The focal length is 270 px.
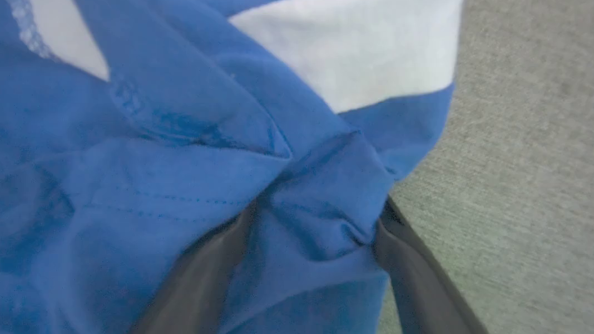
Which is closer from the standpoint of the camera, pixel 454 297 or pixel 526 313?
pixel 454 297

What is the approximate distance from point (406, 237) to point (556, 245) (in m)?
0.059

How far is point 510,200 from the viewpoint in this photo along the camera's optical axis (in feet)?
0.298

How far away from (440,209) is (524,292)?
0.042 meters

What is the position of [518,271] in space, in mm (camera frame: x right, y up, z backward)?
(77, -36, -93)

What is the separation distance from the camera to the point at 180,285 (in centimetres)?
6.5

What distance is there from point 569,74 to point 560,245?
57 mm

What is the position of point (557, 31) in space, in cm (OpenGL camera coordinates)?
(8.4, 4.4, -8.3)

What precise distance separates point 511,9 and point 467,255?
0.273ft

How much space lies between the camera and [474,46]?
0.285 feet

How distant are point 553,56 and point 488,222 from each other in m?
0.058

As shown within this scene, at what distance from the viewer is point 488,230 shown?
0.093m

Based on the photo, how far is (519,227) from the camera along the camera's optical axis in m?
0.091

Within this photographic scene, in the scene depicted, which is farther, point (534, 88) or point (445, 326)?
point (534, 88)

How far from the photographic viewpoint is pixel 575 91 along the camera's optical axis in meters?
0.084

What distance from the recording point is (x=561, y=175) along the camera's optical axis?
0.088 m

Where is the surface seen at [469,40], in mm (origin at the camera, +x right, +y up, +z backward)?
(56, 41, -87)

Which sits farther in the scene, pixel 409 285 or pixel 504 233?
pixel 504 233

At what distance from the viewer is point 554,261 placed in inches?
3.59

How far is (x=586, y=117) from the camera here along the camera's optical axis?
3.34 inches

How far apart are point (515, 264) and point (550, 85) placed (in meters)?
0.061
